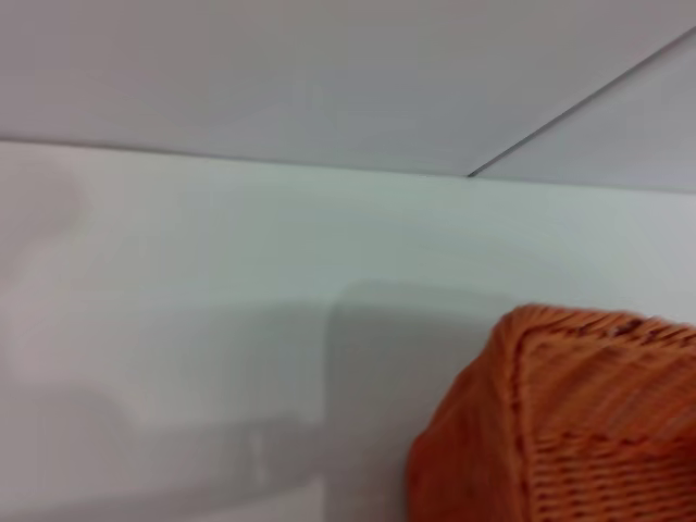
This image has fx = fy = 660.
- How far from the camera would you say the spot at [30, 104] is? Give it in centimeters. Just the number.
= 25.9
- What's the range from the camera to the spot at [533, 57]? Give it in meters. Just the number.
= 0.291
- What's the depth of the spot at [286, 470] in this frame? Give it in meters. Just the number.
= 0.285
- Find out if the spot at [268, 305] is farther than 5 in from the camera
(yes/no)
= Yes.
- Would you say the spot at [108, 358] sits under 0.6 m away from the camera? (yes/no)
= Yes.
